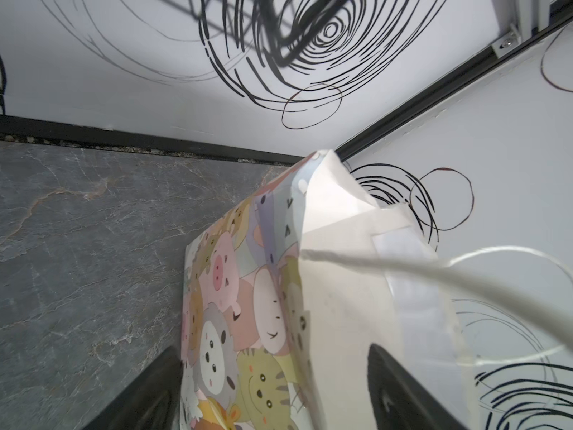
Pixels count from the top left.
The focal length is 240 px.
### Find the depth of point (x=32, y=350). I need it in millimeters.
It's about 213 millimeters away.

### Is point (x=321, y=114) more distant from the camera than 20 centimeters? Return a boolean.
True

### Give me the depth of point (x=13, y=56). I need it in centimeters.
It's roughly 22.4 centimeters from the lens.

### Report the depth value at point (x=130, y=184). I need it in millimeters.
I'd estimate 316 millimeters.

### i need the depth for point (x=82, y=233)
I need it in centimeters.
The camera is 26.5 centimeters from point (x=82, y=233).

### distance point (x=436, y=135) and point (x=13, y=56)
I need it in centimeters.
I'd say 66.2 centimeters.

